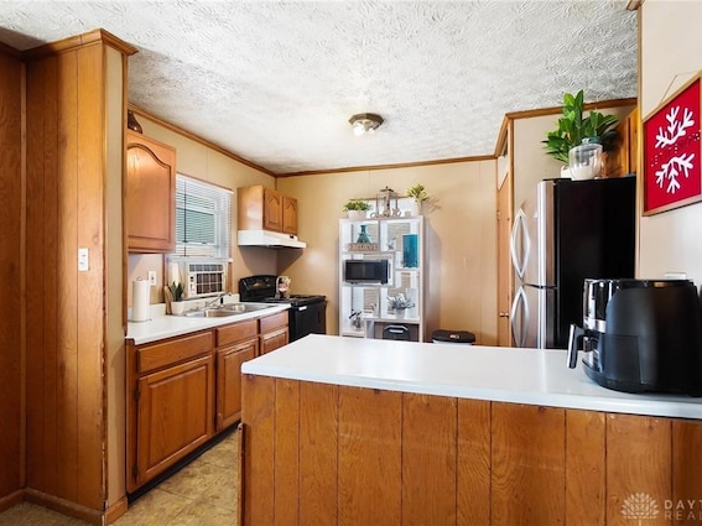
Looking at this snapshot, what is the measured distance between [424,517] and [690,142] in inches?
58.4

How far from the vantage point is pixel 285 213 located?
4150 mm

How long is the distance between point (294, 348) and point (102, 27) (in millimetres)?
1839

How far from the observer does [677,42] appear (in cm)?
114

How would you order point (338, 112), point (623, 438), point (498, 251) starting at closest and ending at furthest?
point (623, 438) → point (338, 112) → point (498, 251)

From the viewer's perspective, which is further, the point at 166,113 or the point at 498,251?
the point at 498,251

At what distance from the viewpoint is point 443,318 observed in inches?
154

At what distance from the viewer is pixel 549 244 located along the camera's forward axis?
5.68 ft

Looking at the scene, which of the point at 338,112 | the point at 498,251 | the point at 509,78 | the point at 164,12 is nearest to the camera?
the point at 164,12

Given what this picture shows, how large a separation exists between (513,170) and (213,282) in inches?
114

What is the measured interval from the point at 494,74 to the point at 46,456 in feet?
11.1

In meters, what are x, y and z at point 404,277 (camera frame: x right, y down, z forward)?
(0.64, 0.18, 3.95)

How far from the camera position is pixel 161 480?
6.85 feet

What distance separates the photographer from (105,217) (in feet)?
5.81

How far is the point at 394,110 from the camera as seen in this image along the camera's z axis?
258cm

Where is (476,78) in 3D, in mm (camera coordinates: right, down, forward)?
(802, -1175, 2102)

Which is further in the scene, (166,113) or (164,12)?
(166,113)

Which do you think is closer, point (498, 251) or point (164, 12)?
point (164, 12)

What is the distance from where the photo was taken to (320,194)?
442 centimetres

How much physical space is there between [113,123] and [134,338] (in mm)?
1149

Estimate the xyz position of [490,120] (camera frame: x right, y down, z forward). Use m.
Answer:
(1.18, -1.19, 2.76)

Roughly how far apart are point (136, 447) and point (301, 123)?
249cm

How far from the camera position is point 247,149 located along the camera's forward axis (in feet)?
11.5
